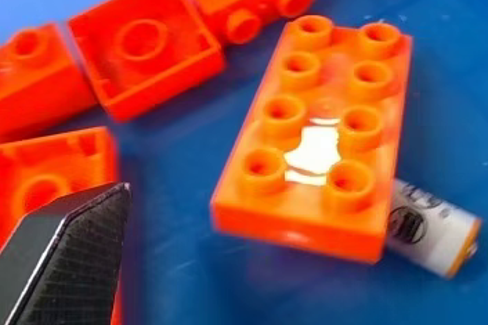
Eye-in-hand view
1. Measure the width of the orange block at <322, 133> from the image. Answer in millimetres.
32 mm.
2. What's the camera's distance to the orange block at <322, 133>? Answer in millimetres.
115 mm.
